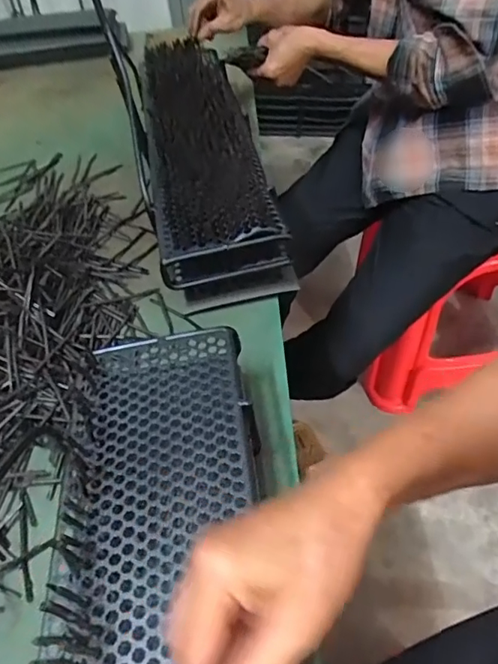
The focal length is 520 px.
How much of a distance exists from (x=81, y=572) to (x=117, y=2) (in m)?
2.212

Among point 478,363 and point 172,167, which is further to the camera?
point 478,363

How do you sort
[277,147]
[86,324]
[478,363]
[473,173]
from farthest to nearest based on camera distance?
[277,147]
[478,363]
[473,173]
[86,324]

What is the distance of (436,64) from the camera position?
2.259ft

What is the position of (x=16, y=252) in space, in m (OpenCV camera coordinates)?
(-0.285, -0.098, 0.635)

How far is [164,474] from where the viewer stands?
383 mm

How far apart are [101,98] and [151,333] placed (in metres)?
0.618

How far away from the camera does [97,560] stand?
0.347 meters

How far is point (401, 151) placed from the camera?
0.810m

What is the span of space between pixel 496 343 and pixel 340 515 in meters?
1.420

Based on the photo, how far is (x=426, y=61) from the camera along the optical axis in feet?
2.274

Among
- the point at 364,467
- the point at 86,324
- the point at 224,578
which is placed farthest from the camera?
the point at 86,324

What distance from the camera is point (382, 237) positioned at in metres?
0.875

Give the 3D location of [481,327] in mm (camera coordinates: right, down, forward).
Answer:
(679, -14, 1519)

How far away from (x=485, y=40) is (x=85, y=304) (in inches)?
23.58

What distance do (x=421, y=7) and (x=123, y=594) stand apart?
76.0 centimetres

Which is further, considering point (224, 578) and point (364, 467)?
point (364, 467)

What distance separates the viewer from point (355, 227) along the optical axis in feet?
3.071

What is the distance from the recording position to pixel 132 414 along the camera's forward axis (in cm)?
42.5

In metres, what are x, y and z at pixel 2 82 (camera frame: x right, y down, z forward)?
(-0.527, -0.535, 1.112)

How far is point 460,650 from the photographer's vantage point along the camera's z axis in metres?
0.406

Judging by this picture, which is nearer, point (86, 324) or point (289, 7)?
point (86, 324)

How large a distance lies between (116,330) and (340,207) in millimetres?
477
